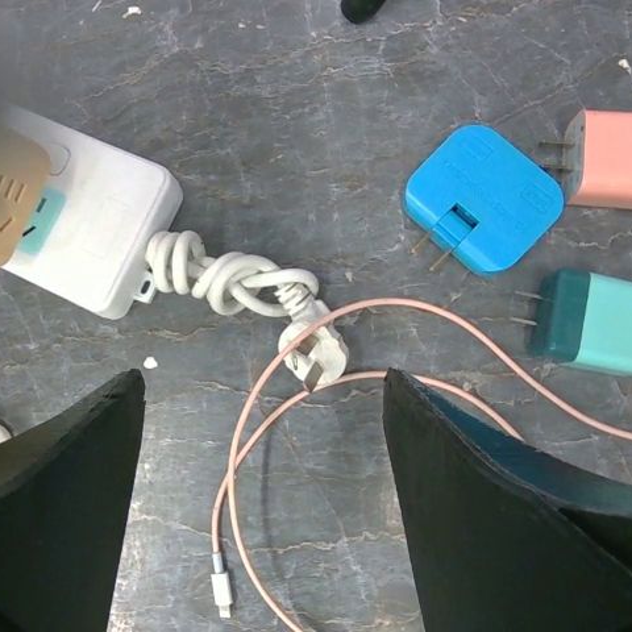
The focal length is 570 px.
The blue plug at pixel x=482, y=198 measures 6 centimetres across.
